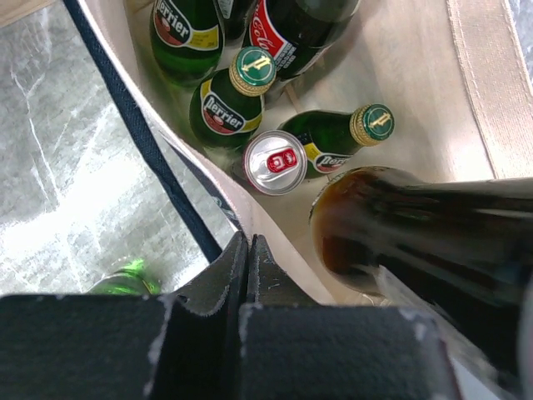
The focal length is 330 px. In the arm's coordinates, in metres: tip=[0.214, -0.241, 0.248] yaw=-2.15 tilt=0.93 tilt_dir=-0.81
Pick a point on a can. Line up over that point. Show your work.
Can: pixel (272, 166)
Spot straight below the gripper: (203, 219)
Offset right in the picture ≈ 0.041 m
Offset up in the picture ≈ 0.047 m
Picture right, in the arm's axes = (cos(yaw), sin(yaw)) = (cos(-2.15), sin(-2.15)) = (-0.547, -0.837)
Picture up, in the arm's axes = (-sin(yaw), cos(yaw)) = (0.837, -0.547)
Move = offset right * picture right + offset up * picture up = 0.041 * (-0.547, -0.837) + 0.047 * (0.837, -0.547) = (0.017, -0.060) m
Target = tip + move = (0.214, -0.241) + (0.017, -0.060) = (0.231, -0.301) m
Distance to move = sqrt(0.017^2 + (-0.060)^2) = 0.062 m
Lined up to begin with (within 0.02 m)? 0.062 >= 0.02, so no
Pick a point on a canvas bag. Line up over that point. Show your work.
Canvas bag: pixel (441, 62)
Spot straight below the gripper: (203, 219)
Offset right in the picture ≈ 0.122 m
Offset up in the picture ≈ 0.105 m
Picture right, in the arm's axes = (cos(yaw), sin(yaw)) = (cos(-2.15), sin(-2.15)) = (-0.547, -0.837)
Picture up, in the arm's axes = (-sin(yaw), cos(yaw)) = (0.837, -0.547)
Move = offset right * picture right + offset up * picture up = 0.122 * (-0.547, -0.837) + 0.105 * (0.837, -0.547) = (0.021, -0.160) m
Target = tip + move = (0.214, -0.241) + (0.021, -0.160) = (0.235, -0.401) m
Distance to move = sqrt(0.021^2 + (-0.160)^2) = 0.161 m
Lined up to begin with (within 0.02 m)? 0.161 >= 0.02, so no
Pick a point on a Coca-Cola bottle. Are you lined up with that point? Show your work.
Coca-Cola bottle: pixel (296, 29)
Spot straight below the gripper: (203, 219)
Offset right in the picture ≈ 0.041 m
Offset up in the picture ≈ 0.129 m
Picture right, in the arm's axes = (cos(yaw), sin(yaw)) = (cos(-2.15), sin(-2.15)) = (-0.547, -0.837)
Picture up, in the arm's axes = (-sin(yaw), cos(yaw)) = (0.837, -0.547)
Move = offset right * picture right + offset up * picture up = 0.041 * (-0.547, -0.837) + 0.129 * (0.837, -0.547) = (0.086, -0.105) m
Target = tip + move = (0.214, -0.241) + (0.086, -0.105) = (0.300, -0.346) m
Distance to move = sqrt(0.086^2 + (-0.105)^2) = 0.136 m
Lined up (within 0.02 m)? 0.136 >= 0.02, so no
